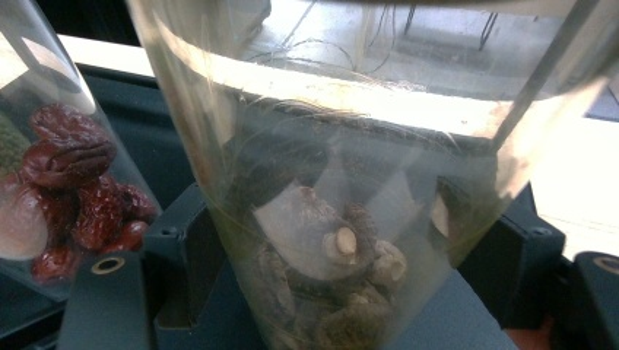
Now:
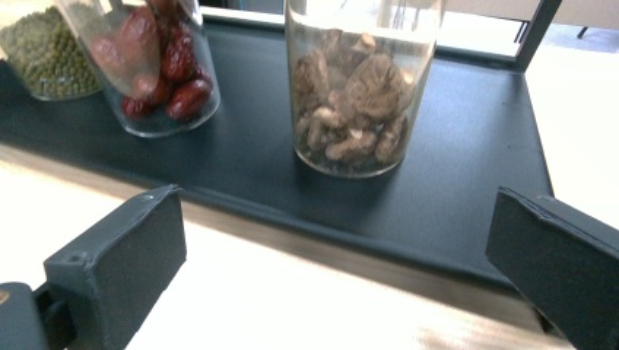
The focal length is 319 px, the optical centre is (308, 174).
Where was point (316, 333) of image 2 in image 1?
out of view
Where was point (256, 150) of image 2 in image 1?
[208, 325]
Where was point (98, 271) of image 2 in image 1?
on the gripper
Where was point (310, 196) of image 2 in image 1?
out of view
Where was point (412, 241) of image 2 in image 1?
out of view
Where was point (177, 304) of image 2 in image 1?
out of view
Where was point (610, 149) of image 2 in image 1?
out of view
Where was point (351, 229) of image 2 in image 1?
out of view
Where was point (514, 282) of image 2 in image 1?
on the gripper
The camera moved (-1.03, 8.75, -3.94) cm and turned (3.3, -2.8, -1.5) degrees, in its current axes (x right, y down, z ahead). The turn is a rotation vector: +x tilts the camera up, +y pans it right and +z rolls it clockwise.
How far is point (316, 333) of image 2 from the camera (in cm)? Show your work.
In image 1: out of view, so can't triangulate
Estimated depth: about 11.8 cm
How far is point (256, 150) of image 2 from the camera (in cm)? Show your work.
In image 1: (208, 325)
Lens distortion: small
Without the rotation = (208, 325) rotated by (-3.3, 2.8, 1.5) degrees = (218, 343)
Shift in y = 343 - 150 = 193 px
Pixels from centre = 343 - 174 = 169 px
Depth = (focal length * move down - pixels from centre * move ahead) / shift = (319 * 8.75 - 169 * (-3.94)) / 193 = (2791.25 - (-665.86)) / 193 = 3457.11 / 193 = 17.9 cm
